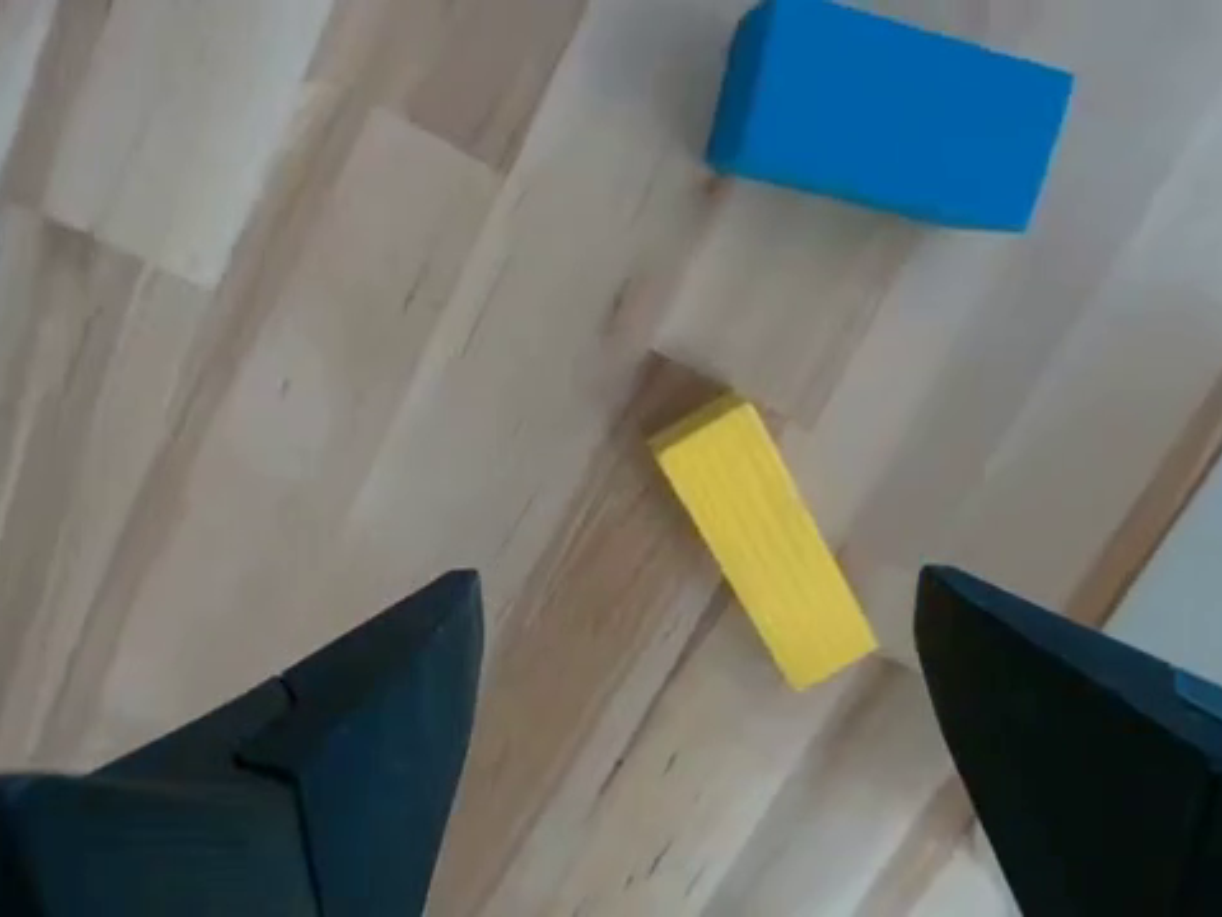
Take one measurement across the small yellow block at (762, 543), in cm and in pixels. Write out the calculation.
Actual span ≈ 2.3 cm
Endpoints: (722, 567), (810, 516)
Apparent span = √((810 - 722)² + (567 - 516)²) = 102 px
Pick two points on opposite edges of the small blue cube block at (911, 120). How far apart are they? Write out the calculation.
Actual span ≈ 6.3 cm
Endpoints: (727, 74), (1051, 155)
Apparent span = √((1051 - 727)² + (155 - 74)²) = 334 px
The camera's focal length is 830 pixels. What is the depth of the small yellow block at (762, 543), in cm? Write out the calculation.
Depth = focal length · actual span / apparent span = 830 · 2.3 / 102 = 18.7 cm
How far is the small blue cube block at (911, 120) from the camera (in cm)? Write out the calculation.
Depth = focal length · actual span / apparent span = 830 · 6.3 / 334 = 15.7 cm
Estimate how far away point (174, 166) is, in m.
0.160
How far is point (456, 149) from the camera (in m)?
0.167
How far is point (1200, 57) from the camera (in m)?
0.182
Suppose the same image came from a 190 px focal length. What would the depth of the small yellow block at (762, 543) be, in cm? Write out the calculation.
Depth = focal length · actual span / apparent span = 190 · 2.3 / 102 = 4.3 cm
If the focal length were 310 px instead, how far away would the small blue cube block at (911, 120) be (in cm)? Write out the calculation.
Depth = focal length · actual span / apparent span = 310 · 6.3 / 334 = 5.8 cm
